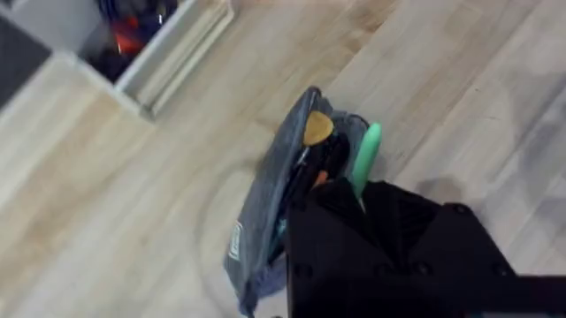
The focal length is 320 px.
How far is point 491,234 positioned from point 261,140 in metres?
0.292

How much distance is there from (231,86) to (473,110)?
0.997 ft

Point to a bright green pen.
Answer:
[364,153]

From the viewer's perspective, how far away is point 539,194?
37.7cm

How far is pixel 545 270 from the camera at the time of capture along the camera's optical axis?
36.4 centimetres

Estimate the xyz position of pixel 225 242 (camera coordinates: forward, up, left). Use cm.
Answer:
(39.1, -9.7, 6.6)

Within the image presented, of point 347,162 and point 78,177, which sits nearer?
point 347,162

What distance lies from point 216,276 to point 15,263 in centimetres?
25.5

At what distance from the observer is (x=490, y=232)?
0.374 meters

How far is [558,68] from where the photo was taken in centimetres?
39.8

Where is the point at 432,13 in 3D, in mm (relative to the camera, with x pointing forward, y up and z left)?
(416, 192, -196)

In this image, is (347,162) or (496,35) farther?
(496,35)

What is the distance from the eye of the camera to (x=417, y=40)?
1.351 feet

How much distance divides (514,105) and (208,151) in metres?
0.382

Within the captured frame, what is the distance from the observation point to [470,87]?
40.0cm

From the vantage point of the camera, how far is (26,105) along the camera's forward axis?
0.428 m

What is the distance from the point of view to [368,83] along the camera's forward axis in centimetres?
40.7

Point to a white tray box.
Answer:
(172,53)
